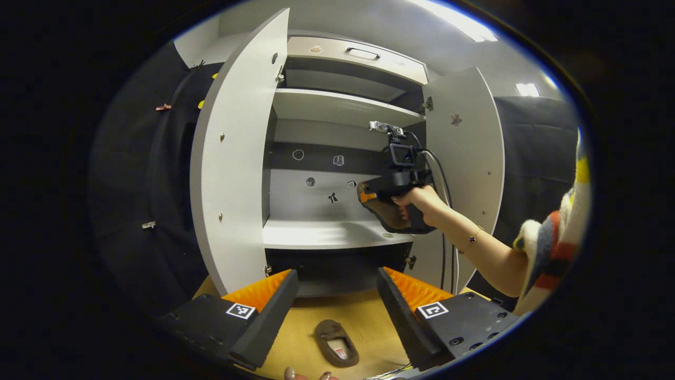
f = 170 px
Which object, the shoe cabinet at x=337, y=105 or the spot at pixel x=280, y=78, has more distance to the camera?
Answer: The shoe cabinet at x=337, y=105.
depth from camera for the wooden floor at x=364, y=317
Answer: 43.1 centimetres.
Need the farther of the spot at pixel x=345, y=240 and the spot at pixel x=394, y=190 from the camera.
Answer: The spot at pixel x=345, y=240.
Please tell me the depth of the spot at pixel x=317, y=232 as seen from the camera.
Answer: 51.8 centimetres.
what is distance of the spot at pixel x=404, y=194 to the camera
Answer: 31.3 centimetres.
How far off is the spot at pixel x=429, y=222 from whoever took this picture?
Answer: 26.8 centimetres.
